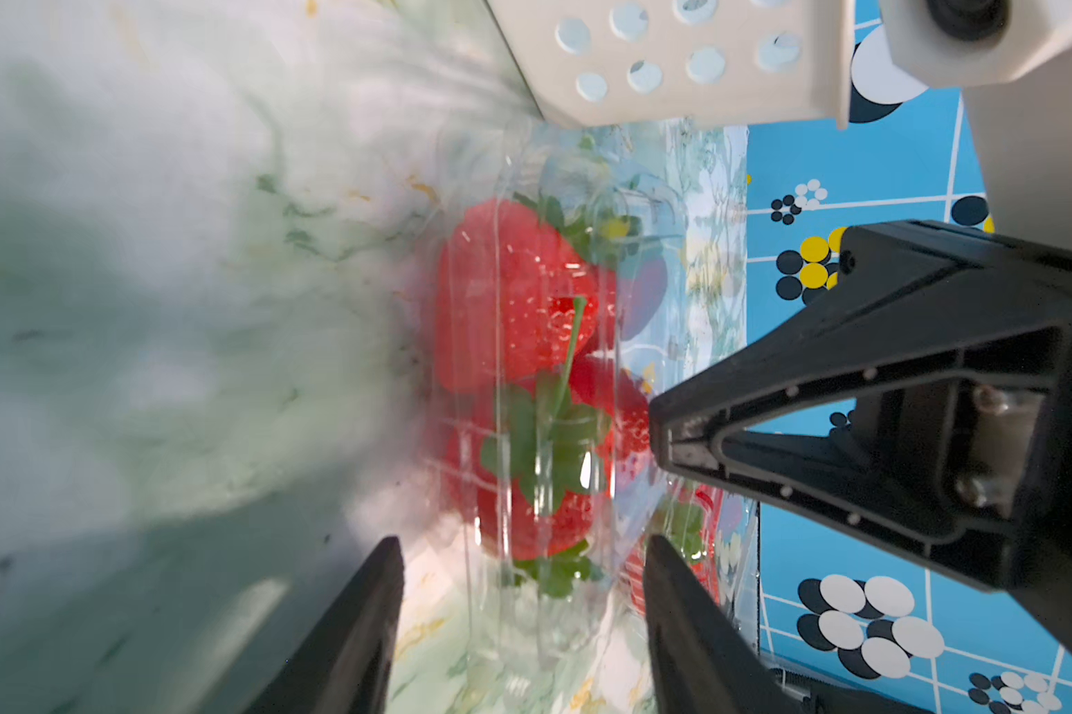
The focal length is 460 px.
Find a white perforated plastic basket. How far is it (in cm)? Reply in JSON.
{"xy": [666, 13], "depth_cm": 11.1}
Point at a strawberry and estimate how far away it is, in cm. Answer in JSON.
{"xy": [513, 275], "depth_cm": 10.3}
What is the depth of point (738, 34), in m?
0.11
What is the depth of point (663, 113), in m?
0.13
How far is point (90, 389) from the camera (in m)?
0.06
